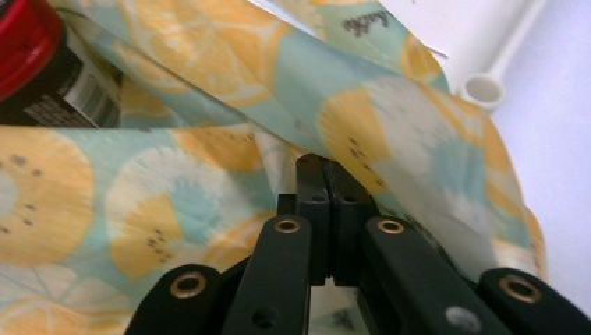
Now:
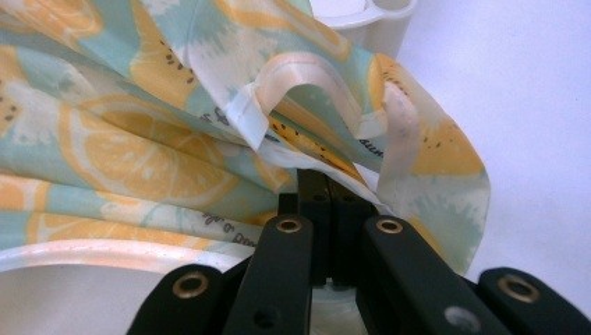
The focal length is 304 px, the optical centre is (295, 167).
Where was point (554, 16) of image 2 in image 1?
out of view
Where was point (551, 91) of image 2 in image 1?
out of view
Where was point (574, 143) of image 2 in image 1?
out of view
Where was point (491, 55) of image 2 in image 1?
[563, 131]
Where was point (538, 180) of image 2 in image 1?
out of view
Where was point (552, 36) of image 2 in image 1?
out of view
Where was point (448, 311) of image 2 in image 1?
on the gripper
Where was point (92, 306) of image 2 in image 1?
hidden
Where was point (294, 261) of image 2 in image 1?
on the gripper
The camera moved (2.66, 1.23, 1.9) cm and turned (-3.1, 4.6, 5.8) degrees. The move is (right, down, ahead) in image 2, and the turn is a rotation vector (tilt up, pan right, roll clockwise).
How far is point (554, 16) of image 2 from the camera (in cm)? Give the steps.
In image 1: out of view, so can't triangulate
Depth ≈ 14.1 cm
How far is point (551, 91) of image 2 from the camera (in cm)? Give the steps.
In image 1: out of view, so can't triangulate
Depth ≈ 12.5 cm
